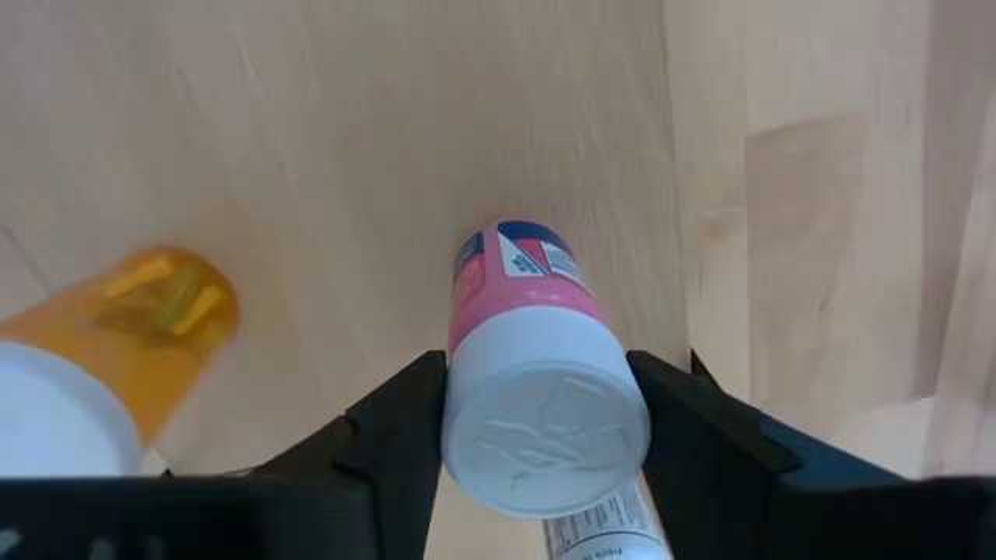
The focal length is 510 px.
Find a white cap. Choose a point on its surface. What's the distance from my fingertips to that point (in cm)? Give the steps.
Where the fingertips would meet: at (544, 369), depth ≈ 10.9 cm
White cap: at (537, 374), depth ≈ 8.2 cm
Ahead = object depth - fingertip depth = 8.2 - 10.9 = -2.7 cm
Right of the fingertips ≈ -0.4 cm
Down from the fingertips ≈ -0.4 cm
Distance = √(ahead² + right² + down²) = √((-2.7)² + (-0.4)² + (-0.4)²) = 2.8 cm
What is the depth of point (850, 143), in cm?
19.6
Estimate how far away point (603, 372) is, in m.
0.08
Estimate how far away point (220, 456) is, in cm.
18.8
